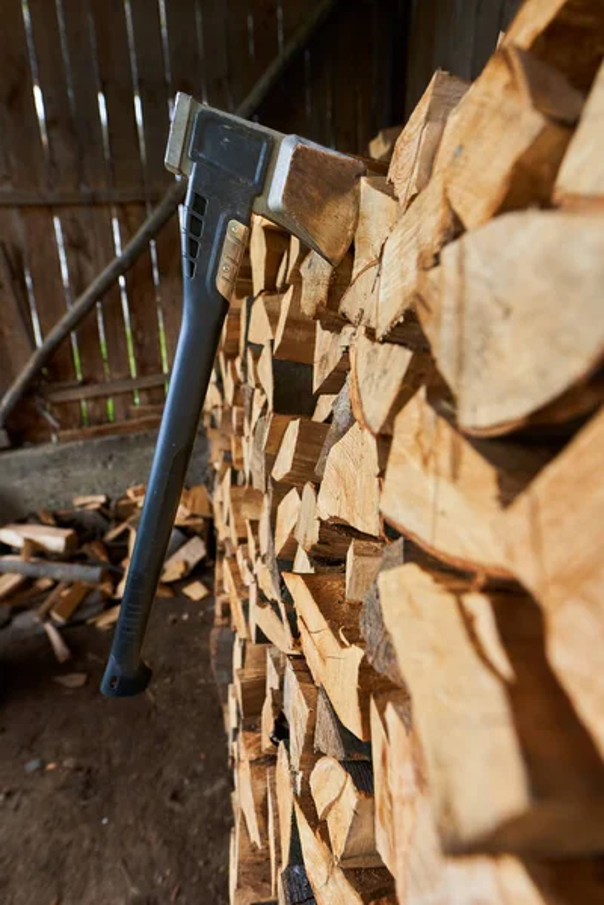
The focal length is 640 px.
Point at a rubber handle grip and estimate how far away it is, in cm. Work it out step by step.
Location: (174, 438)
Edges: (124, 696), (219, 202)
Size in pixels = sqrt((219 - 124)^2 + (696 - 202)^2) = 503 px
Actual size ≈ 57.0 cm
Distance from the camera = focal length * actual size / size in pixels = 640 * 57.0 / 503 = 72.5 cm
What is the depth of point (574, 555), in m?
0.296
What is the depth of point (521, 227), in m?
0.326
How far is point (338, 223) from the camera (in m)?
0.572
